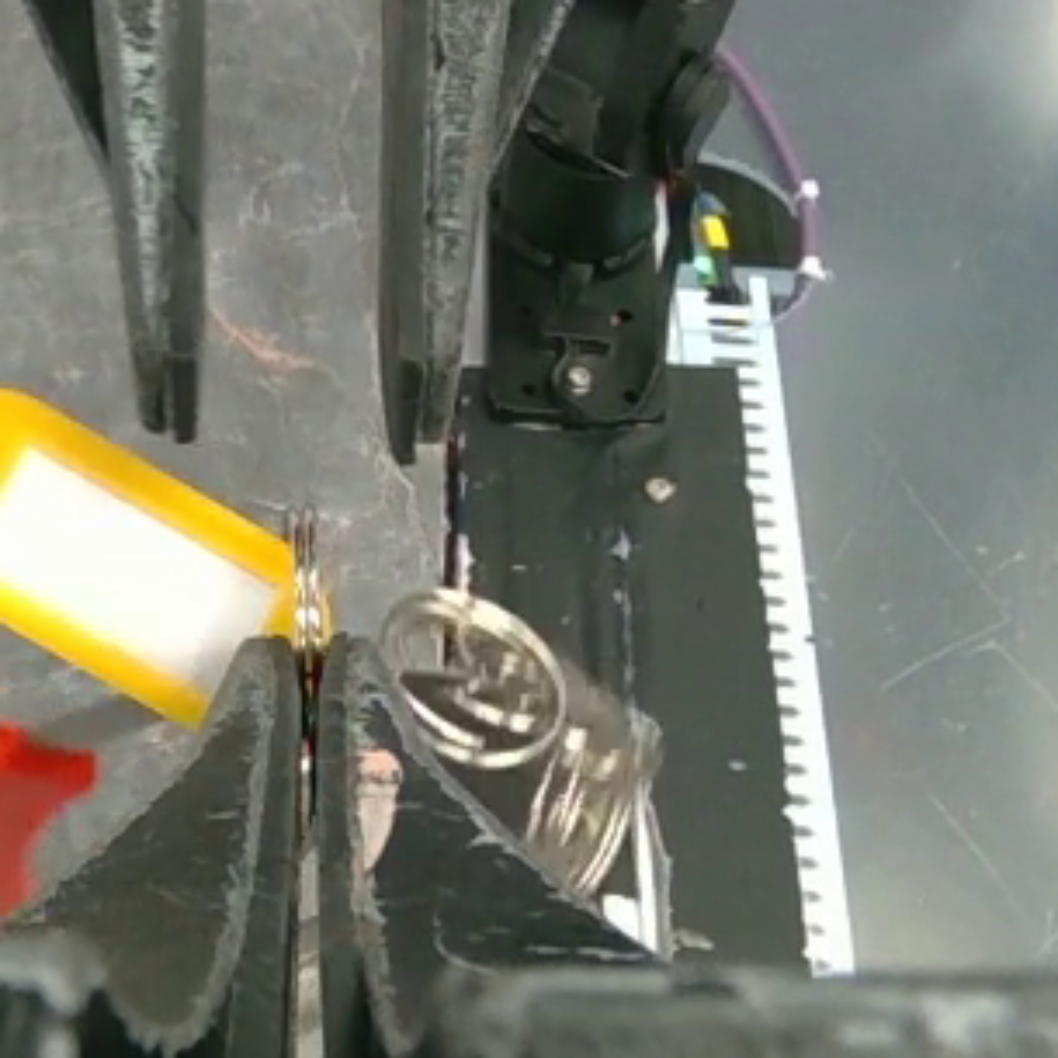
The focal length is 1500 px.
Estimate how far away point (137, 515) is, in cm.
14.7
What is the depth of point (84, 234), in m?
0.63
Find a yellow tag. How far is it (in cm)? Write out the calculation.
Location: (95, 556)
Opposite edges: (35, 643), (138, 458)
Apparent size = √((138 - 35)² + (643 - 458)²) = 212 px
Actual size ≈ 2.1 cm
Distance from the camera = focal length · actual size / apparent size = 1500 · 2.1 / 212 = 14.9 cm
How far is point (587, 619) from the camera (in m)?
0.54
